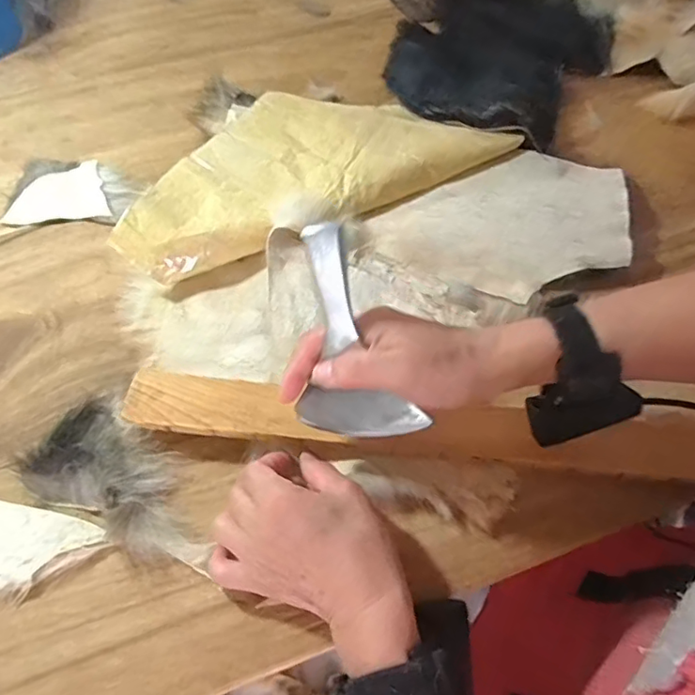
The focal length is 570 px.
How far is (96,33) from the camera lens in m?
0.653

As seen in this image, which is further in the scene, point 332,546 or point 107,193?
point 107,193

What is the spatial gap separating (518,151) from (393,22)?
22.6 cm

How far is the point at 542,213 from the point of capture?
51.2 cm

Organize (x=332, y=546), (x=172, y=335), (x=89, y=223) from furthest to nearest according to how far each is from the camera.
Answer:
(x=89, y=223), (x=172, y=335), (x=332, y=546)

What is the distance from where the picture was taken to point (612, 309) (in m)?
0.338

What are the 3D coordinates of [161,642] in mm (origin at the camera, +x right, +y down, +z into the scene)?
(-125, 198, 385)

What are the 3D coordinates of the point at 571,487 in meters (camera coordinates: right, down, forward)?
(0.163, 0.102, 0.418)

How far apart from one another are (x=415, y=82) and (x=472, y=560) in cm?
46.7

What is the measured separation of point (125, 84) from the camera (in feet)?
2.033

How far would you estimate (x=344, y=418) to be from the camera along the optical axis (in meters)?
0.383

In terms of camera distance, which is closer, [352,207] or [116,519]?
[116,519]

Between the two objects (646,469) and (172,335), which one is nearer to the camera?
(646,469)

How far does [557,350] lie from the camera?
13.59 inches

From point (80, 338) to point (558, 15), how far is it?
594 millimetres

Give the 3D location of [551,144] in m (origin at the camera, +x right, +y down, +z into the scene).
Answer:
(0.200, -0.199, 0.561)

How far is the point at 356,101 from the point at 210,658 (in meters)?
0.524

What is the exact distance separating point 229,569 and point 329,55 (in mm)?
535

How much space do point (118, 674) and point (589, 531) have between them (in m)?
0.337

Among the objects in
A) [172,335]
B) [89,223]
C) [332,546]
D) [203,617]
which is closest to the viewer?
[332,546]

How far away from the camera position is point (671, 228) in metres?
0.527

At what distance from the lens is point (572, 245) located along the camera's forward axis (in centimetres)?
49.0

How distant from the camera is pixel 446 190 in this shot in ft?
1.753
